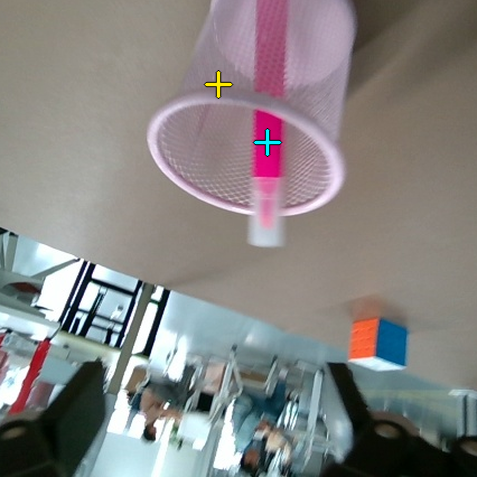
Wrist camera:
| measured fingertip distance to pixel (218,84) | 11.8 centimeters. |
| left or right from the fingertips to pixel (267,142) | Right. |
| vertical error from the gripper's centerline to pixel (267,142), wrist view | Up: 9.3 centimeters. |
